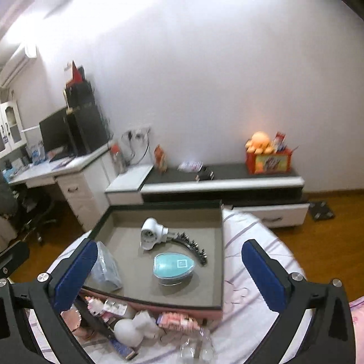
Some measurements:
(1) the depth at the white plug adapter at <151, 234> in meters?
Solution: ~0.339 m
(2) Find out if the black hair clip at <193, 246> is farther than 0.2 m from the camera
(yes/no)
Solution: yes
(3) How far is the white figurine at <132, 327> from me, looking through this camera in meters?
Solution: ~0.166 m
(4) Judging from the image, how far is the white figurine at <132, 327> from the teal oval case at <173, 265> in meters?
Solution: ~0.127 m
(5) Estimate the distance from the camera to the surface at <249, 223>. Measure in meters.
Solution: ~0.367 m
(6) Would you say the teal oval case at <173, 265> lies more than 0.6 m from where the camera is? (yes/no)
Solution: no
(7) Find the distance between the surface at <227, 130> and the camera. Measure in meters.
Solution: ~1.273 m
